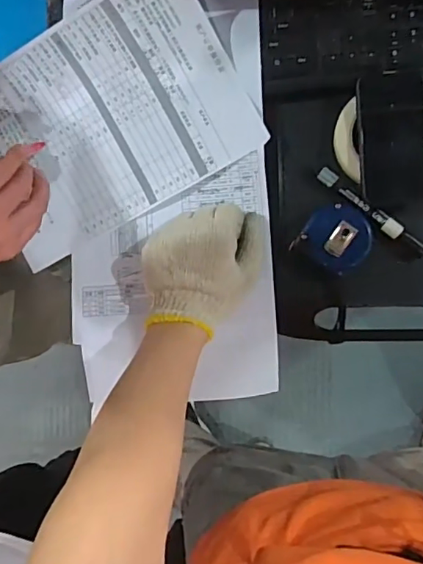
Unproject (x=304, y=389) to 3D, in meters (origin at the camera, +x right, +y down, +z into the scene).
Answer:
(0.248, 0.286, 1.417)

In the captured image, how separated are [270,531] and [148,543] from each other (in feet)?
0.773

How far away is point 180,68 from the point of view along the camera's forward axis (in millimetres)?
530

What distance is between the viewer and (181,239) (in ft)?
1.631

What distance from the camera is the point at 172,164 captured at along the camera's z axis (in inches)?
21.72

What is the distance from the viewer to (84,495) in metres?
0.316

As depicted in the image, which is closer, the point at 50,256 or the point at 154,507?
the point at 154,507

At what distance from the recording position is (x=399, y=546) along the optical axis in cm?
48.5

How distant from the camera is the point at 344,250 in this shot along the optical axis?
514 mm

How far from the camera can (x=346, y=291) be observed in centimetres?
52.6

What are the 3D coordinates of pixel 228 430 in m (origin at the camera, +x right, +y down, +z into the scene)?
(0.045, 0.401, 1.442)

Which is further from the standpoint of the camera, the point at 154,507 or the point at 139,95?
the point at 139,95

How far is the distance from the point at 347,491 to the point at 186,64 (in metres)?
0.473

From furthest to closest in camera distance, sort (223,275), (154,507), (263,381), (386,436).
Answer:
(386,436) → (263,381) → (223,275) → (154,507)

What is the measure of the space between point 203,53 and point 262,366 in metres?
0.331

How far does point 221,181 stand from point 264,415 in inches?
39.34

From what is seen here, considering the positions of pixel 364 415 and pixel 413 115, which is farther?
pixel 364 415

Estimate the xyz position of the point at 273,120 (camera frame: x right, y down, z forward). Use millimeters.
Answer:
(66, -173, 547)

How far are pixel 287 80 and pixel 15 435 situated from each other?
4.401ft

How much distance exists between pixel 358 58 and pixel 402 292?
241mm

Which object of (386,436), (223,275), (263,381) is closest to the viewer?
(223,275)

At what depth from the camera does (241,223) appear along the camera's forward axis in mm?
515

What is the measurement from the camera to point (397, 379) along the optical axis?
1.409 metres
